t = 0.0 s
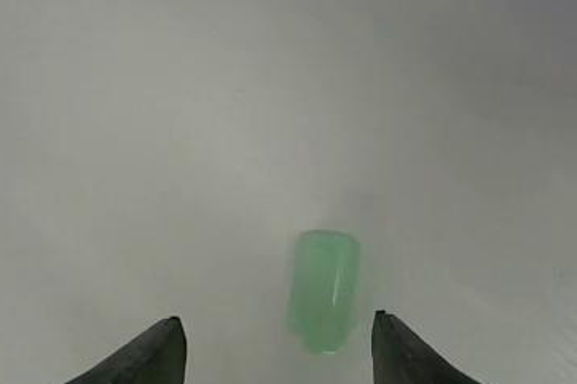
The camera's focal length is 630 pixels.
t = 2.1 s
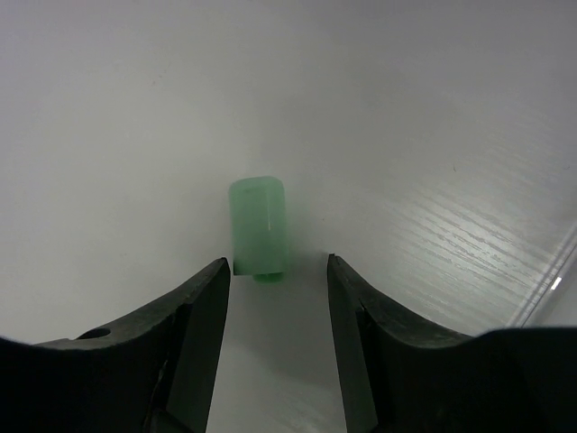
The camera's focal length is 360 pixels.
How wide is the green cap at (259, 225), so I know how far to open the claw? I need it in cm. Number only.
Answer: 2.2
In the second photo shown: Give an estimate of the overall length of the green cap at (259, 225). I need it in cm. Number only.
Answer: 4.0
